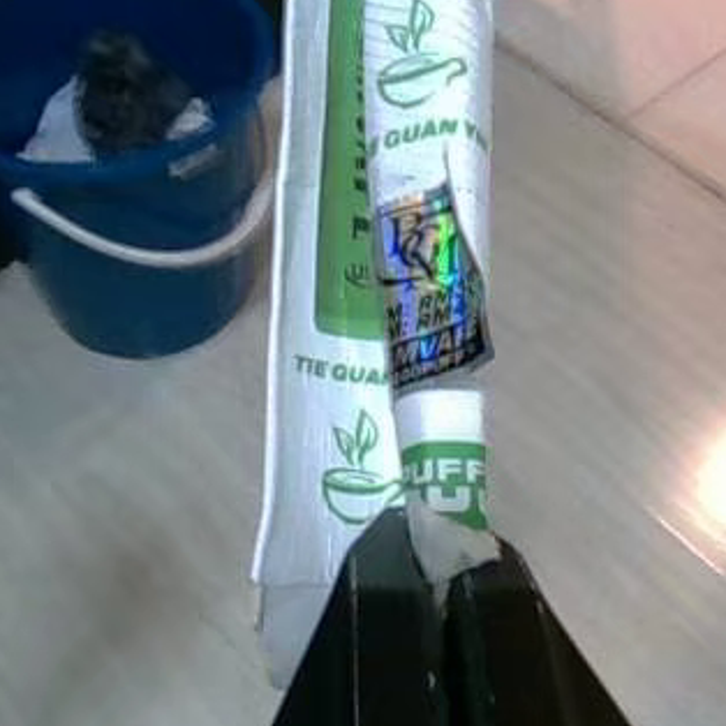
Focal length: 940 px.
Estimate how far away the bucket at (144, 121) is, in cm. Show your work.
Actual span ≈ 26.7 cm
Opposite edges: (1, 222), (271, 32)
Span in the image = sqrt((271 - 1)^2 + (222 - 32)^2) = 330 px
Depth = focal length * actual span / span in the image = 940 * 26.7 / 330 = 76.1 cm
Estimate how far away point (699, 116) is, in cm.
110.5
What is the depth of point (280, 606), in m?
0.129
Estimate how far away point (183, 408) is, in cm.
90.0
